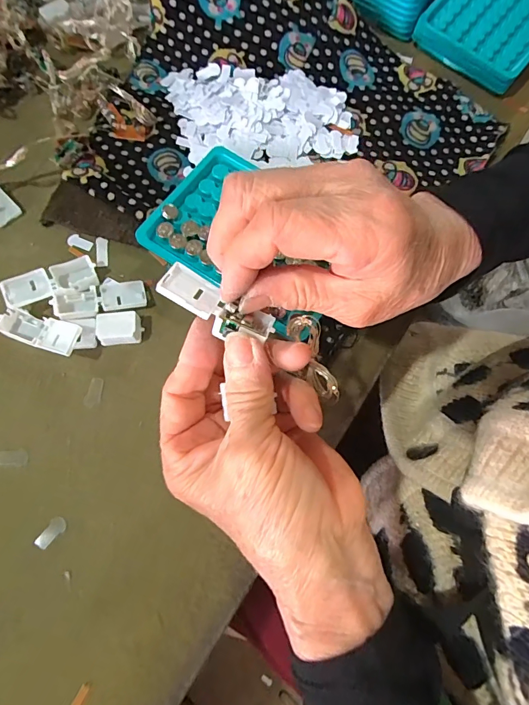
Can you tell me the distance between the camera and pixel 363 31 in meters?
0.337

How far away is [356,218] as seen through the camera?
0.151m

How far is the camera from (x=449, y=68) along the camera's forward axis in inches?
14.09

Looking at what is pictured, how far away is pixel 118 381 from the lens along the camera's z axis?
25.4 centimetres

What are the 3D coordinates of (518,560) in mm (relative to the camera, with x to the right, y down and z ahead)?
(110, 90, 177)

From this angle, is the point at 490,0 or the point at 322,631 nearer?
the point at 322,631

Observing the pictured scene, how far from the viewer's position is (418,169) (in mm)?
315

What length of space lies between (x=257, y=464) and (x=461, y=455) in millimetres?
163

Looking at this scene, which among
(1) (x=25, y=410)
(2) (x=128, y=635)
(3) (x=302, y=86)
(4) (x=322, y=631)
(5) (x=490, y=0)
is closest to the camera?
(4) (x=322, y=631)

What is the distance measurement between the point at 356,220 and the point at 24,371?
8.55 inches

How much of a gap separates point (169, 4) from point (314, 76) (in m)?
0.124

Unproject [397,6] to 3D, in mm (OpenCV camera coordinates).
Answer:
(114, -297, 350)

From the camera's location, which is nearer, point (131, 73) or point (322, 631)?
point (322, 631)

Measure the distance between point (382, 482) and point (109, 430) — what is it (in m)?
0.192

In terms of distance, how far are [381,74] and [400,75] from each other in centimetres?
1.6

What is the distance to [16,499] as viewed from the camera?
9.01 inches

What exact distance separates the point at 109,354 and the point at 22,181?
152 millimetres

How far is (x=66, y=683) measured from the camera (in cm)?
20.3

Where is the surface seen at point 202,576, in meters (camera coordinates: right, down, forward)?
(-0.034, 0.123, 0.223)

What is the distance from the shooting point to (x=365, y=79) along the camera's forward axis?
33.0 centimetres

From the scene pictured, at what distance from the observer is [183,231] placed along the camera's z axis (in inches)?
10.54

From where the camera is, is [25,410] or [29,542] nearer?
[29,542]

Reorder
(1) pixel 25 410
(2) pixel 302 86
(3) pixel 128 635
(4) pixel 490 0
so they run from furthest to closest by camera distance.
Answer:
1. (4) pixel 490 0
2. (2) pixel 302 86
3. (1) pixel 25 410
4. (3) pixel 128 635
